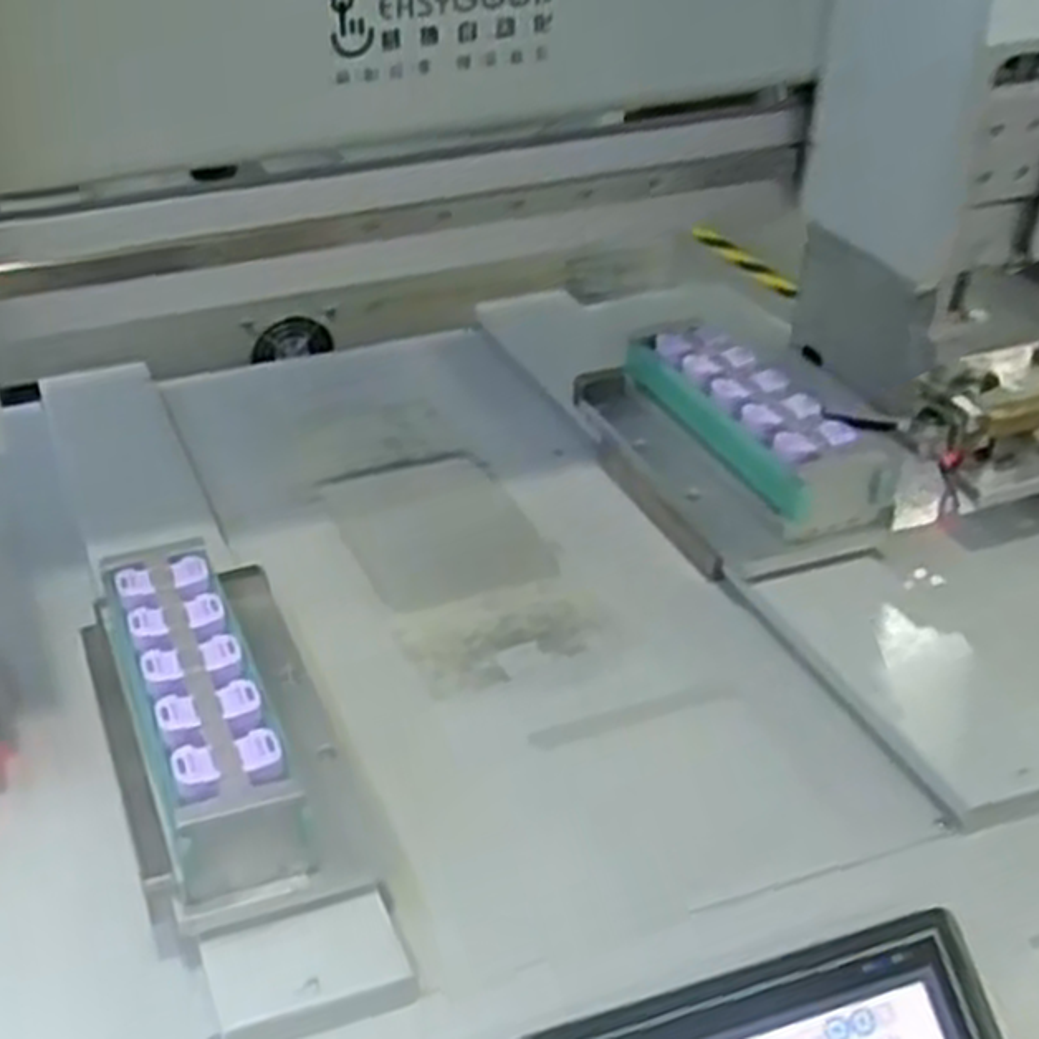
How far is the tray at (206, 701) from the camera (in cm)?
59.7
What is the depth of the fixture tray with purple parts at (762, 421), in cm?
79.4
